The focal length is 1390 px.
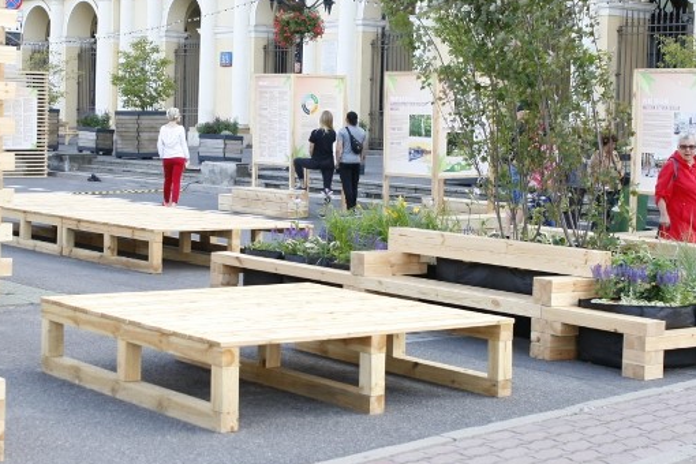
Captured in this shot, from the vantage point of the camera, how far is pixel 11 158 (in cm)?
1183

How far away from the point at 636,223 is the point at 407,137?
5.04m

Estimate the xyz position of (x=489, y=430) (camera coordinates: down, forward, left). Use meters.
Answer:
(1.04, 7.30, -0.74)

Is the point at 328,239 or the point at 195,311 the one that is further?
the point at 328,239

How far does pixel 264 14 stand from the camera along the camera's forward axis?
1489 inches

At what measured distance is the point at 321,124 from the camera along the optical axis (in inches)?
920

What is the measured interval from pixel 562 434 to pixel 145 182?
2547 centimetres

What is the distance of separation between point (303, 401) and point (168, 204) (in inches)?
572

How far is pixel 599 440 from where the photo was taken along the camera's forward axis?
7.20m

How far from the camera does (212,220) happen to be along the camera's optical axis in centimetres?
1516

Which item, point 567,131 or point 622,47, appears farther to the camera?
point 622,47

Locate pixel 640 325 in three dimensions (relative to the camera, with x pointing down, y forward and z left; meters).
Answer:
(0.61, 9.07, -1.91)

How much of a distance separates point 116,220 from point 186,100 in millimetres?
27845

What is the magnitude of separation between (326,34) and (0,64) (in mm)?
24179

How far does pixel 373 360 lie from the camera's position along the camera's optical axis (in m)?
7.77

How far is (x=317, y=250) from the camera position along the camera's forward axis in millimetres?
11735

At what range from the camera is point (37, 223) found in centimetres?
1792

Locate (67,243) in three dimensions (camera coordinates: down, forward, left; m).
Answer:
(0.13, 15.76, 3.19)

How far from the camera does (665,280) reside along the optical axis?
9690 mm

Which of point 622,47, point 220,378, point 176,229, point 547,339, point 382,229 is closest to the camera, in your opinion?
point 220,378

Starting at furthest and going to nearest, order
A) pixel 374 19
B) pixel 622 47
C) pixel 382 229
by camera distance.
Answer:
pixel 374 19
pixel 622 47
pixel 382 229

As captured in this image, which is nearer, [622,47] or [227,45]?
[622,47]

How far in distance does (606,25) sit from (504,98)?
1758 cm
